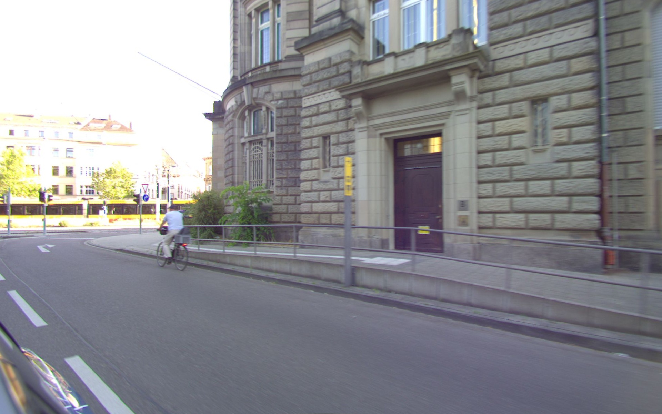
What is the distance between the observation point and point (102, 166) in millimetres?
65646

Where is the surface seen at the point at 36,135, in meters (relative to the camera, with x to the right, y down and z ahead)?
(-53.45, -12.57, 63.54)

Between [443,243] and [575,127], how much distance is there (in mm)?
3911

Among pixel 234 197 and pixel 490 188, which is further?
pixel 234 197

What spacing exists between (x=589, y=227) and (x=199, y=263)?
372 inches

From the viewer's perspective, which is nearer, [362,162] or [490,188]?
[490,188]

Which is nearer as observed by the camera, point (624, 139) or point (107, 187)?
point (624, 139)

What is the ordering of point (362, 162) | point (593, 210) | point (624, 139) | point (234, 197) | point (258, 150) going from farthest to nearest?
point (258, 150) → point (234, 197) → point (362, 162) → point (624, 139) → point (593, 210)

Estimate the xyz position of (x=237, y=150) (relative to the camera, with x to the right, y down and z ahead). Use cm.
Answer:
(-402, -244, 1555)

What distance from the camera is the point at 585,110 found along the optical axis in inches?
269

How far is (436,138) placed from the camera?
9.49 meters

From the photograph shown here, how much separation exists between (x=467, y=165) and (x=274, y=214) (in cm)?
800

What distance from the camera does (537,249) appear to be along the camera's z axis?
23.8 ft

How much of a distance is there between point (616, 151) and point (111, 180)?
67.5 meters

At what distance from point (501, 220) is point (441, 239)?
1.86m

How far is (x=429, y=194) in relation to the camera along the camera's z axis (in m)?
9.49

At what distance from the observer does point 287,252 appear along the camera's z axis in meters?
10.5

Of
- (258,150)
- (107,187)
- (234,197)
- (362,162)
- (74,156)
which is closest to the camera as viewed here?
(362,162)

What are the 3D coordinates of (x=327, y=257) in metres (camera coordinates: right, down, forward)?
(0.03, 1.24, 8.43)

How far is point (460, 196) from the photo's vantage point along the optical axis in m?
8.14

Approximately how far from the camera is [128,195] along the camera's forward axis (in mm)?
61105

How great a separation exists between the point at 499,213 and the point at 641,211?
2.69 meters

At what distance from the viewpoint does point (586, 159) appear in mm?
6862
